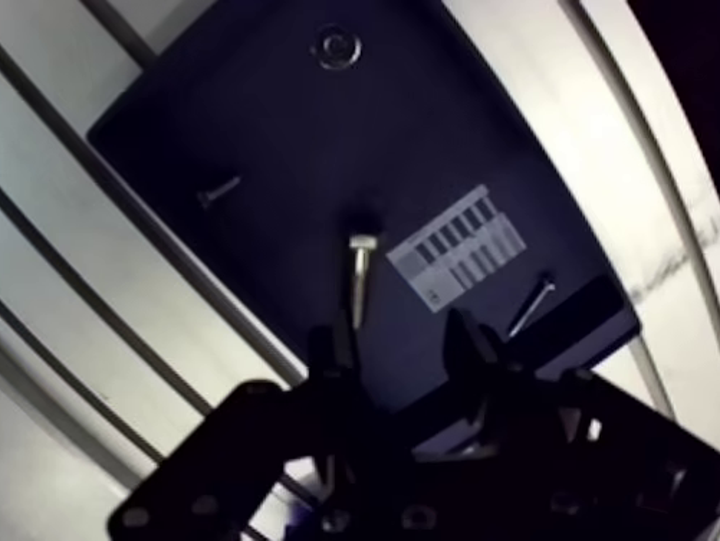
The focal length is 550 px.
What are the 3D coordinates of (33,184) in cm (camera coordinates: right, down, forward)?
(-14.7, -4.0, 21.6)

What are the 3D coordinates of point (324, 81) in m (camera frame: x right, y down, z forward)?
(-0.013, -0.071, 0.200)

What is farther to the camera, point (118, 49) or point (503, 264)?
point (503, 264)

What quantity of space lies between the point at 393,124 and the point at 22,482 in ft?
0.987

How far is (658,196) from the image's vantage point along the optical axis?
0.750 ft

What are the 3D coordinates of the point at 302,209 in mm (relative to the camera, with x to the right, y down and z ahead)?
(-23, -25, 220)

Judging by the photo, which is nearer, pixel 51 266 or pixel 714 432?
pixel 51 266

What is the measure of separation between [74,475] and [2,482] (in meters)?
0.064

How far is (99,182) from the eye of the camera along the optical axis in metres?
0.219

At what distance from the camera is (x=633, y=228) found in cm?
23.5

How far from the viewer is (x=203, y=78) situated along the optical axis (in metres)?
0.196

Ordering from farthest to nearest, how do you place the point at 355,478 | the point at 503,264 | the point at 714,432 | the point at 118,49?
the point at 714,432, the point at 503,264, the point at 118,49, the point at 355,478

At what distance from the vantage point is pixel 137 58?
0.201 metres

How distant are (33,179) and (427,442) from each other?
0.217 meters

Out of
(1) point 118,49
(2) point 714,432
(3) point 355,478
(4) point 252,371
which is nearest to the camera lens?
(3) point 355,478

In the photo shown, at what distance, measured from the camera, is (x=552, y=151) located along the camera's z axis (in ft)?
0.720

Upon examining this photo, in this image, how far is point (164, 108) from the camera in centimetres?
19.8

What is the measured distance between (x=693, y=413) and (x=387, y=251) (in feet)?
0.730

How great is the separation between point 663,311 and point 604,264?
5.5 centimetres

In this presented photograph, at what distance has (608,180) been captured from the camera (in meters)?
0.225

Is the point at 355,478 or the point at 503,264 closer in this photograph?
the point at 355,478

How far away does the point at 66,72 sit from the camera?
0.646 ft

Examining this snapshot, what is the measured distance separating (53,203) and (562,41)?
0.757 ft
